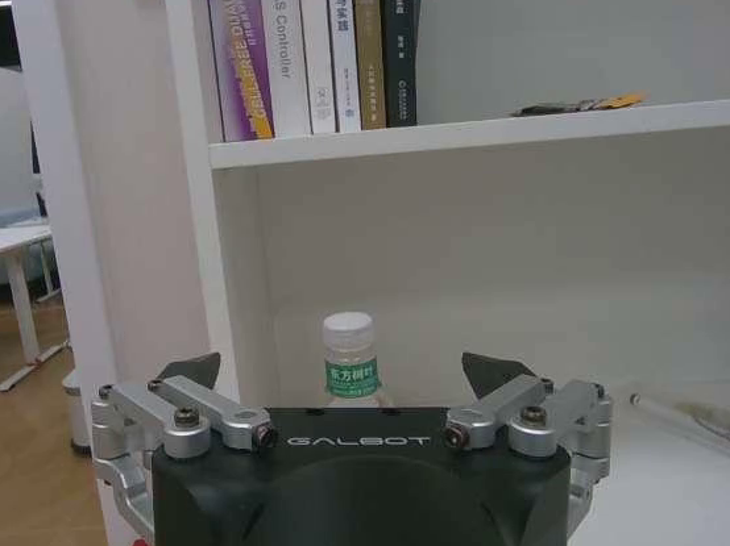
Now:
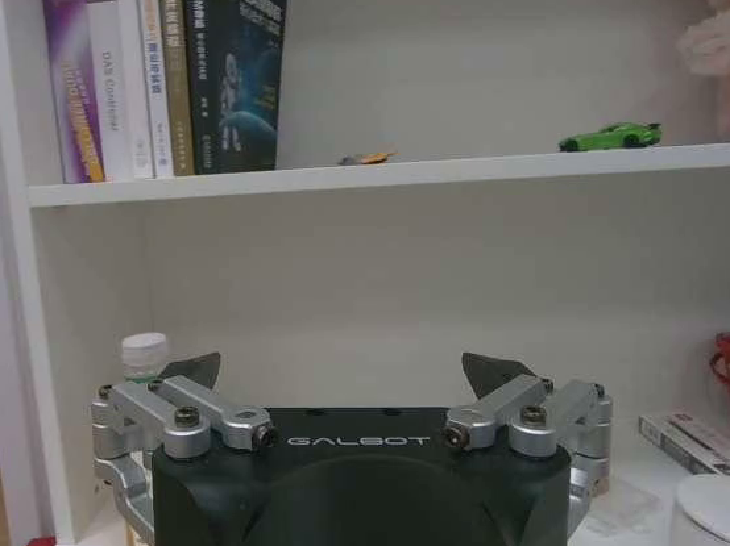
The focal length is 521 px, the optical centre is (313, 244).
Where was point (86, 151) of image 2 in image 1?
[251, 103]
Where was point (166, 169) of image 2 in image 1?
[352, 121]
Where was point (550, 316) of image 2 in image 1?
[698, 277]
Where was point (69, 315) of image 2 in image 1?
[236, 296]
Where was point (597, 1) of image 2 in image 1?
out of view
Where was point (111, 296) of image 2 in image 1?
[251, 273]
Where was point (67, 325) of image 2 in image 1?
[237, 308]
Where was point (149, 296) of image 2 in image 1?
[266, 272]
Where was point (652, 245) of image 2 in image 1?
out of view
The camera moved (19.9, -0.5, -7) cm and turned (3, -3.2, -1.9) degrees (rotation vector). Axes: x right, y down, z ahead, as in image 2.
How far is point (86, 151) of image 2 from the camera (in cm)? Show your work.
In image 1: (251, 103)
Lens distortion: small
Without the rotation = (251, 103) rotated by (-3, 3.2, 1.9) degrees = (285, 131)
Parallax in x = 285 - 86 = 199 px
Pixels from centre = 285 - 313 = -28 px
Depth = (focal length · move right - pixels from centre · move ahead) / parallax = (521 · 19.9 - (-28) · (-7)) / 199 = (10367.9 - 196) / 199 = 10171.9 / 199 = 51.1 cm
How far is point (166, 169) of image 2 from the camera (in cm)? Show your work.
In image 1: (352, 121)
Lens distortion: small
Without the rotation = (352, 121) rotated by (-3, 3.2, 1.9) degrees = (384, 151)
Parallax in x = 384 - 166 = 218 px
Pixels from centre = 384 - 313 = 71 px
Depth = (focal length · move right - pixels from centre · move ahead) / parallax = (521 · 19.9 - 71 · (-7)) / 218 = (10367.9 - (-497)) / 218 = 10864.9 / 218 = 49.8 cm
